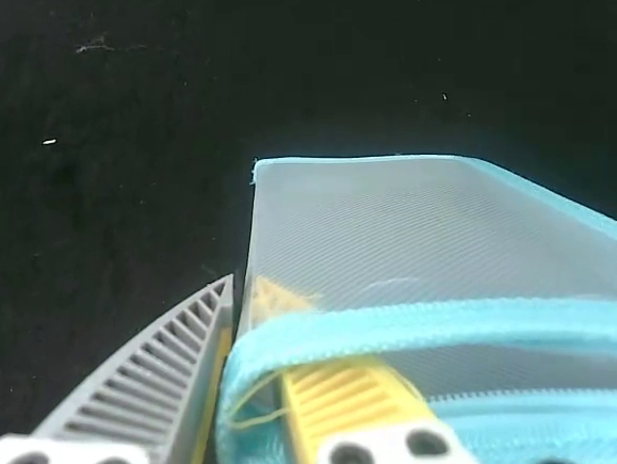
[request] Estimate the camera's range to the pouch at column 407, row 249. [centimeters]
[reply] about 21.7 cm
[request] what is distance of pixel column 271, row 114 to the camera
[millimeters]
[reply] about 285 mm
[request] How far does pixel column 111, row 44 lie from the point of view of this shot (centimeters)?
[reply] about 28.6 cm
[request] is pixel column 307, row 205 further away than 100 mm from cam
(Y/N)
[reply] Y
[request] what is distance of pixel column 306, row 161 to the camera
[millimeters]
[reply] about 275 mm
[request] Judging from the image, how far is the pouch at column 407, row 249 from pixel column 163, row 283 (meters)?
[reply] about 0.136 m
